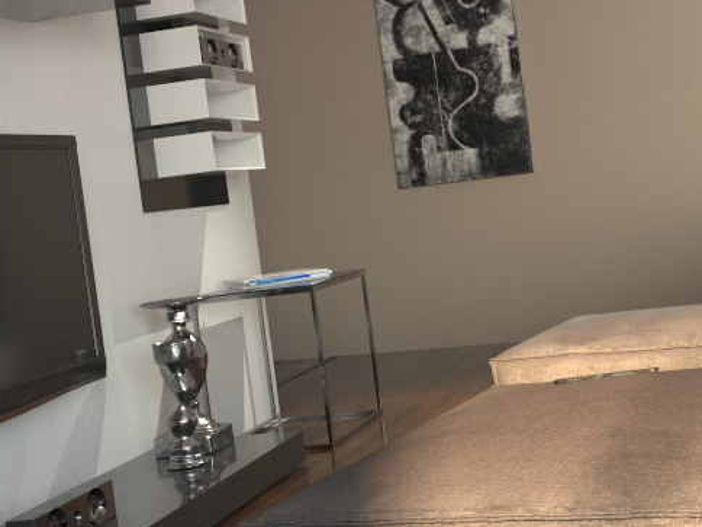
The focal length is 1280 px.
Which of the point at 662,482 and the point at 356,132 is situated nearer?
the point at 662,482

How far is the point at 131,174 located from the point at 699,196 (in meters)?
2.93

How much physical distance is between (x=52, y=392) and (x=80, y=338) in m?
0.21

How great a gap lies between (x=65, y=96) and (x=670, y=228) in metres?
3.22

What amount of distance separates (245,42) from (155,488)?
6.18 ft

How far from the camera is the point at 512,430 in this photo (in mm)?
2058

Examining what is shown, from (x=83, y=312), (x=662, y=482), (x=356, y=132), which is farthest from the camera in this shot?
(x=356, y=132)

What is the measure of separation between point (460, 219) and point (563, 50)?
1.03 metres

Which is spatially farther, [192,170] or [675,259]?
[675,259]

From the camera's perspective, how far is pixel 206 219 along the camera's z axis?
4871 mm

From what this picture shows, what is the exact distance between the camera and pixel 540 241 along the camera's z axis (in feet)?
21.0

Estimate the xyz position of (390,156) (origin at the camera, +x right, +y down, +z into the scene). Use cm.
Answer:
(21, -57, 674)

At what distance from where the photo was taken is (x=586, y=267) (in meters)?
6.32

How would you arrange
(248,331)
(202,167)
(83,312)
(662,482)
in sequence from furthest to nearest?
(248,331), (202,167), (83,312), (662,482)

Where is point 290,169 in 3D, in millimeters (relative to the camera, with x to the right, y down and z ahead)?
(-318, -513, 7021)

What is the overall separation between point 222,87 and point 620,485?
3253 millimetres

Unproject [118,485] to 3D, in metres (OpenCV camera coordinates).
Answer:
(-0.65, 0.63, 3.75)

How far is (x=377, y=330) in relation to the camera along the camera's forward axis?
688 centimetres

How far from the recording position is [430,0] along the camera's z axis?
6.52 metres

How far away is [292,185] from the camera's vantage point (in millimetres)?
7027

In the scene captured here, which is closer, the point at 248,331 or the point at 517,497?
the point at 517,497

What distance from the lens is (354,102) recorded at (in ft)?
22.3

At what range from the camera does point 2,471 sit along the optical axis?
3.50 metres
